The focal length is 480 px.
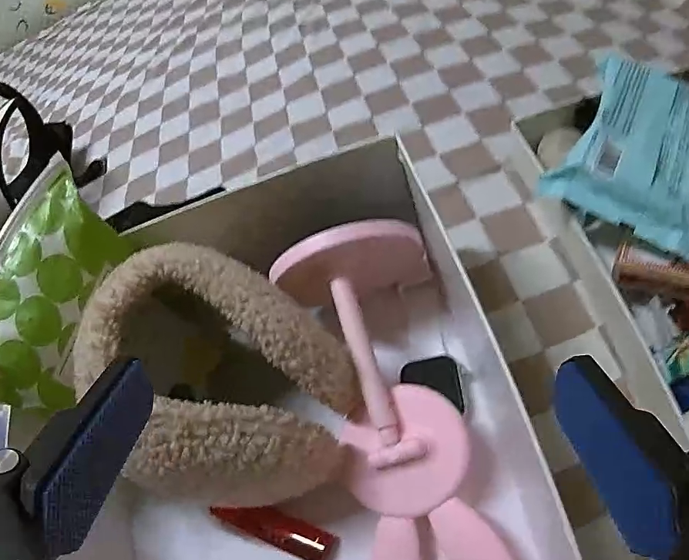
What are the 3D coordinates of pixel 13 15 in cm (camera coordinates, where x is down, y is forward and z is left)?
(-62.9, 84.1, 84.7)

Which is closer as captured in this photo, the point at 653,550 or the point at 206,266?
the point at 653,550

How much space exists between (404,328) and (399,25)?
37.0 centimetres

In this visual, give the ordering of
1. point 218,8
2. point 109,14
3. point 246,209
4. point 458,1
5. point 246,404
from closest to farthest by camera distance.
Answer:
1. point 246,209
2. point 246,404
3. point 458,1
4. point 218,8
5. point 109,14

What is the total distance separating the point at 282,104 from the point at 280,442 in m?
0.371

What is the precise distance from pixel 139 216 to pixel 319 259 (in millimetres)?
228

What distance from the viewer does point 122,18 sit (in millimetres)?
754

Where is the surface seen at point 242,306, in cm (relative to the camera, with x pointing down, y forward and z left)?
(1.3, 22.4, 4.9)

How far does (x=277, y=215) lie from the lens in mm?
276

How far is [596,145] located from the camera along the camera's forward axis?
0.240 metres

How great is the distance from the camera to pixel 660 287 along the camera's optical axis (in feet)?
0.776

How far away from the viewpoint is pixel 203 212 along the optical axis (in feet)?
0.871

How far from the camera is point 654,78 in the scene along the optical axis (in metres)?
0.252

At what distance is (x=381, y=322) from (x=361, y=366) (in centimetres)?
7.4

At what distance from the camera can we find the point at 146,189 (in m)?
0.465

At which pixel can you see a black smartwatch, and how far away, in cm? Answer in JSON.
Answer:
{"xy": [432, 373], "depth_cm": 27.8}

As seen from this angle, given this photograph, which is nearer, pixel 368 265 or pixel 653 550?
pixel 653 550

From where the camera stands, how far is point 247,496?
22.0cm
